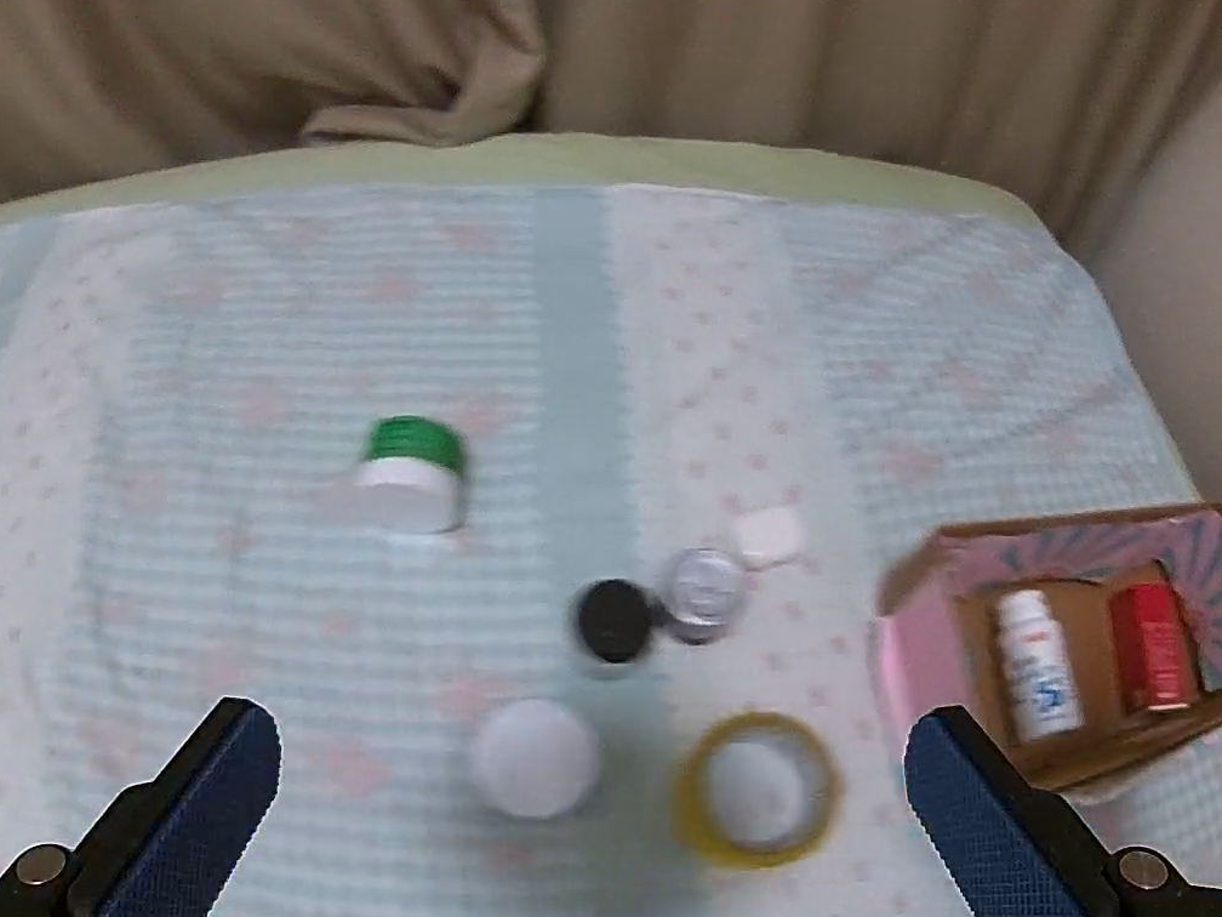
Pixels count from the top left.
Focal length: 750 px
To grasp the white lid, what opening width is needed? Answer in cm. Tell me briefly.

The white lid: about 7.4 cm.

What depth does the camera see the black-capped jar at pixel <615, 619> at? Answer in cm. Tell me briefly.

It's roughly 45.4 cm from the lens.

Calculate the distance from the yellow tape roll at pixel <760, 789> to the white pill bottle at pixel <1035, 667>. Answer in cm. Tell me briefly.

Roughly 21.2 cm.

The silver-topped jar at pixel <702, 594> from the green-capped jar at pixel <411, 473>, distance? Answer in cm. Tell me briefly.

Around 20.3 cm.

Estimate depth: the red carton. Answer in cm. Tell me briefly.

The camera is 45.8 cm from the red carton.

